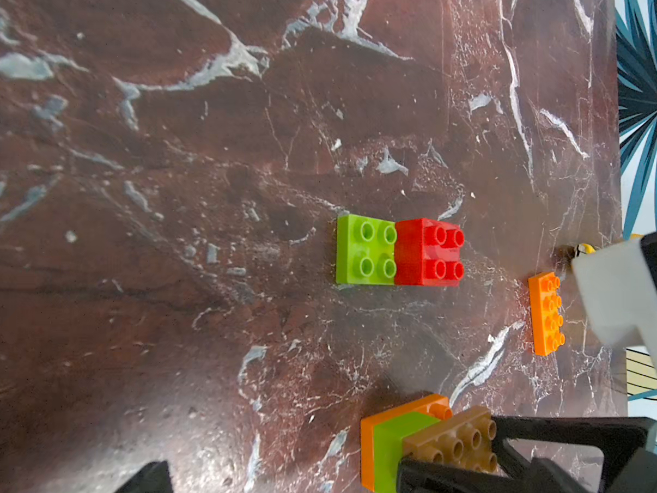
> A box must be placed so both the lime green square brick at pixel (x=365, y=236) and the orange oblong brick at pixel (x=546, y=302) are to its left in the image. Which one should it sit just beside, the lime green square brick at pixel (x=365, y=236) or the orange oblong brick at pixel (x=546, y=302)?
the orange oblong brick
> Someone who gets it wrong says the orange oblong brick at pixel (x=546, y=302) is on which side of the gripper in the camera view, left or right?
left
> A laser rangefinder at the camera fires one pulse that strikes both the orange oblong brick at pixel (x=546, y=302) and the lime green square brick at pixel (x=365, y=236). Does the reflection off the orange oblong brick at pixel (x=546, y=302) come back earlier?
no
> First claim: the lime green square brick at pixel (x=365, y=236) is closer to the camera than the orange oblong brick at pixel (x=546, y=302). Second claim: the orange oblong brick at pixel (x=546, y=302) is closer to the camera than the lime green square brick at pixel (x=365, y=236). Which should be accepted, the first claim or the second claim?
the first claim
